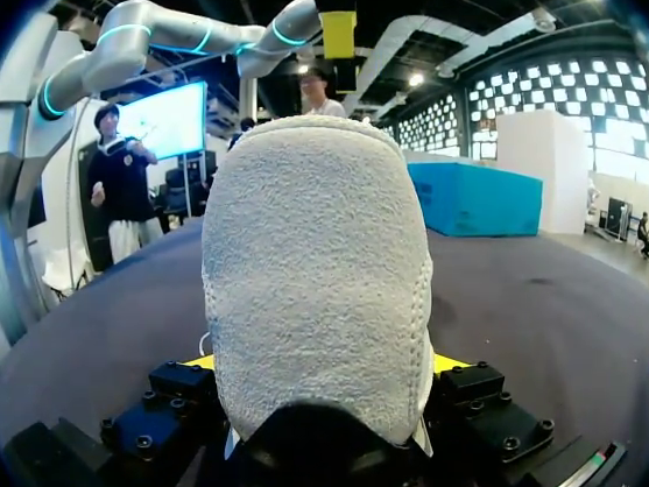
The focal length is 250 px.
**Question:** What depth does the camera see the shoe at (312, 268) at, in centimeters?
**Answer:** 5.8 cm

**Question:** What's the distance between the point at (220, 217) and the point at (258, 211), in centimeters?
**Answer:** 1.2 cm

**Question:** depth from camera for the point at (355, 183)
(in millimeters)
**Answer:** 62 mm

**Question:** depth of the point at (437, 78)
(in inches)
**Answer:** 190.2 in

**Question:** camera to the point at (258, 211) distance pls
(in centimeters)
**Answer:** 6.2 cm

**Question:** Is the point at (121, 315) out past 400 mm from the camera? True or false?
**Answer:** false

